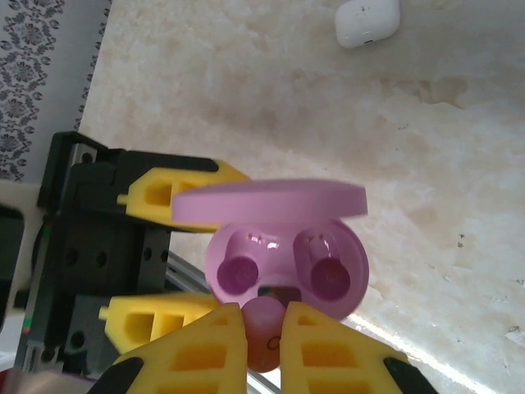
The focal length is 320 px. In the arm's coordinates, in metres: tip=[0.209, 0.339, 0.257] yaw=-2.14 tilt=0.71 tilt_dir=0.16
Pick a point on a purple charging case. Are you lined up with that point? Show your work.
Purple charging case: at (287, 263)
Where the gripper would land, going straight down: (291, 307)
Error right in the picture ≈ -0.001 m
Error up in the picture ≈ 0.015 m
Picture right, in the arm's axes = (cos(yaw), sin(yaw)) = (cos(-2.14), sin(-2.14)) = (-0.539, -0.842)
Picture up, in the arm's axes = (-sin(yaw), cos(yaw)) = (0.842, -0.539)
Move = error right × picture right + error up × picture up = -0.001 × (-0.539, -0.842) + 0.015 × (0.842, -0.539) = (0.013, -0.007) m
New position = tip + move = (0.209, 0.339) + (0.013, -0.007) = (0.222, 0.332) m
Length of the move = √(0.013² + (-0.007)²) = 0.015 m
Lined up (within 0.02 m)? 0.015 < 0.02, so yes
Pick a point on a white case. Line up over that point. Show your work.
White case: at (366, 20)
Where the gripper would land, going straight down: (291, 307)
Error right in the picture ≈ -0.013 m (measured parallel to the ground, though from here the point appears right of the landing spot)
Error up in the picture ≈ 0.216 m
Picture right, in the arm's axes = (cos(yaw), sin(yaw)) = (cos(-2.14), sin(-2.14)) = (-0.539, -0.842)
Picture up, in the arm's axes = (-sin(yaw), cos(yaw)) = (0.842, -0.539)
Move = error right × picture right + error up × picture up = -0.013 × (-0.539, -0.842) + 0.216 × (0.842, -0.539) = (0.189, -0.105) m
New position = tip + move = (0.209, 0.339) + (0.189, -0.105) = (0.398, 0.234) m
Length of the move = √(0.189² + (-0.105)²) = 0.216 m
Lined up before the move (within 0.02 m)? 0.216 ≥ 0.02, so no
